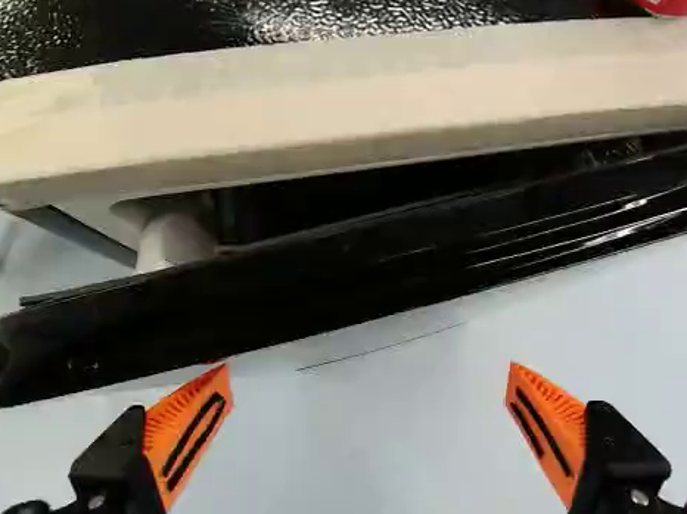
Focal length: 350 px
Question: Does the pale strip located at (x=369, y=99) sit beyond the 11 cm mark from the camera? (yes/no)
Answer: Yes.

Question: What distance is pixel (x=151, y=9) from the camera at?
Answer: Close to 17.1 cm.

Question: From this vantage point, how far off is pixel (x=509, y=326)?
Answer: 90.0 cm from the camera.

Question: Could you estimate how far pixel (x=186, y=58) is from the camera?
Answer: Maybe 16.3 cm.

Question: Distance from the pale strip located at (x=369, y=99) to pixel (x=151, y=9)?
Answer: Roughly 10.5 cm in a straight line.

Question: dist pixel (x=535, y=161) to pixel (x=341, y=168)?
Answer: Close to 10.7 cm.

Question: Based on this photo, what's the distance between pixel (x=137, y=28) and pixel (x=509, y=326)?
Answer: Around 94.8 cm, point to point.

